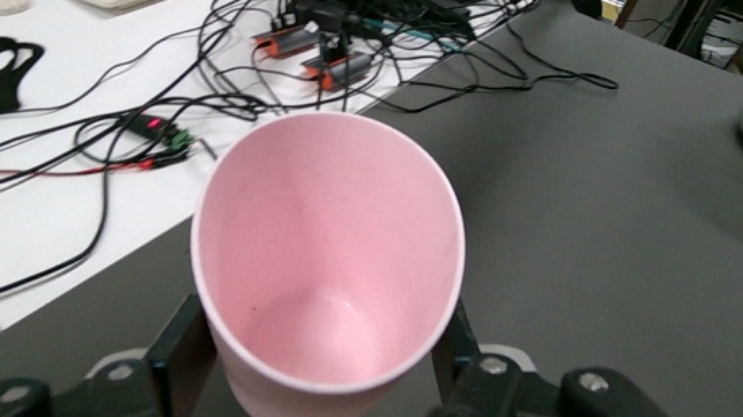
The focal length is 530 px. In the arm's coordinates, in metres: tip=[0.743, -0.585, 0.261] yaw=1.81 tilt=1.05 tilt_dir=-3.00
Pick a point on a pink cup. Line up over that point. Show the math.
Pink cup: pixel (327, 235)
Going straight down, the gripper lands at: (317, 371)
Gap right in the picture ~ -0.001 m
Gap up in the picture ~ 0.028 m
Picture right, in the arm's axes = (cos(yaw), sin(yaw)) = (cos(1.81), sin(1.81)) = (-0.237, 0.972)
Picture up, in the arm's axes = (-sin(yaw), cos(yaw)) = (-0.972, -0.237)
Move = gap right * picture right + gap up * picture up = -0.001 * (-0.237, 0.972) + 0.028 * (-0.972, -0.237) = (-0.027, -0.008) m
New position = tip + move = (0.743, -0.585) + (-0.027, -0.008) = (0.716, -0.593) m
Distance to move = sqrt((-0.027)**2 + (-0.008)**2) = 0.028 m
Lined up to begin with (within 0.02 m)? 0.028 >= 0.02, so no
